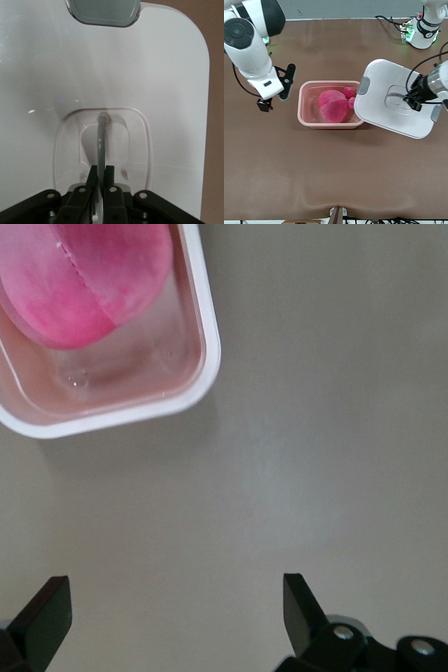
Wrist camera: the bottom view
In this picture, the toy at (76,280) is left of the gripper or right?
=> The answer is left.
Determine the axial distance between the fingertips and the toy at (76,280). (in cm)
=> I'd say 19.2 cm.
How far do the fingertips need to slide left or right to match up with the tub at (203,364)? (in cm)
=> 1.5 cm to the right, approximately.
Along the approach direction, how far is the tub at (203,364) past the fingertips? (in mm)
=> About 194 mm, forward only.
